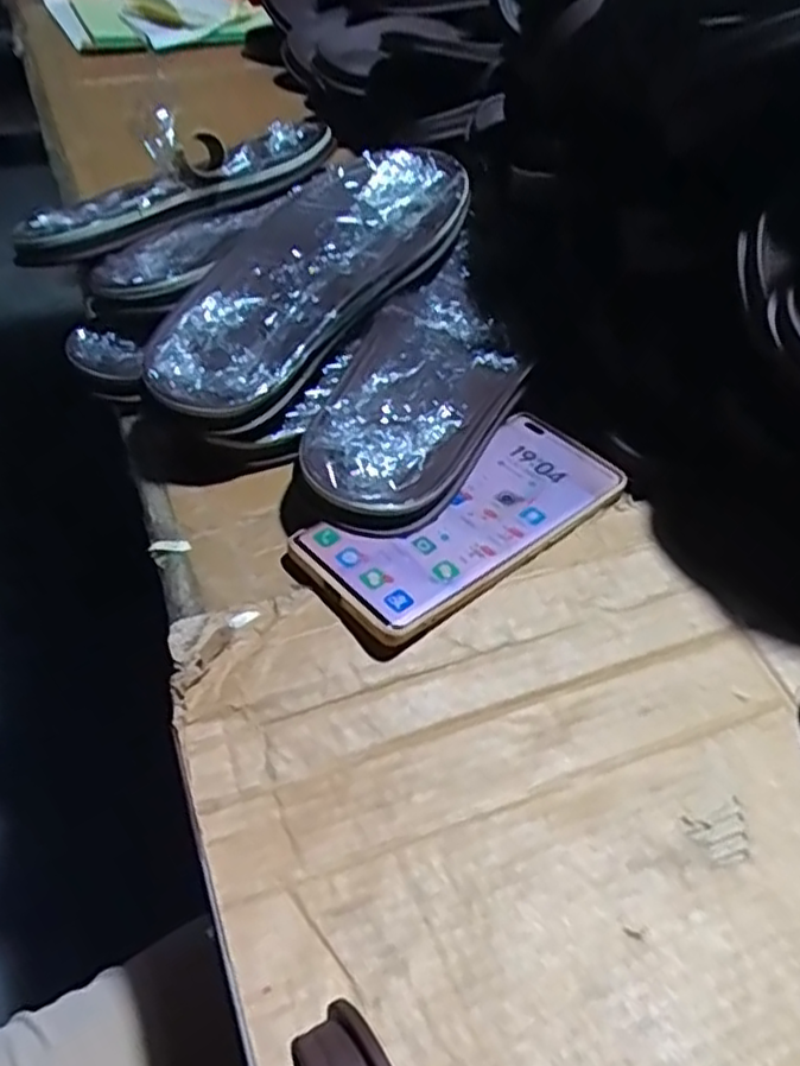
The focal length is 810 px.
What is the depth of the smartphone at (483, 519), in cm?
39.7
